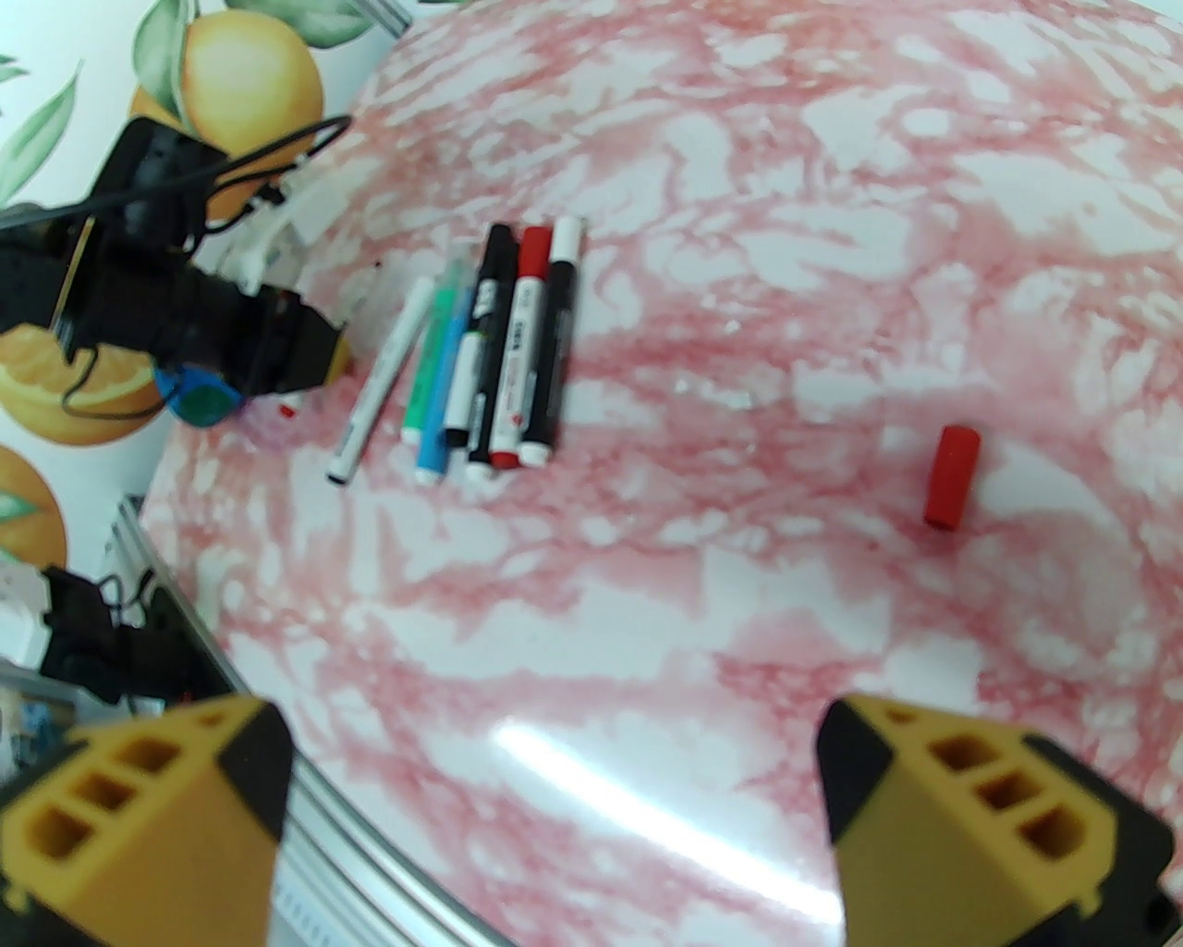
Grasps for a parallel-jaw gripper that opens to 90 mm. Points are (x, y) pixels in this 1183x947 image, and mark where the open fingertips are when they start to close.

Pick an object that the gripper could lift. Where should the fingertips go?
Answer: [[906, 467], [994, 496]]

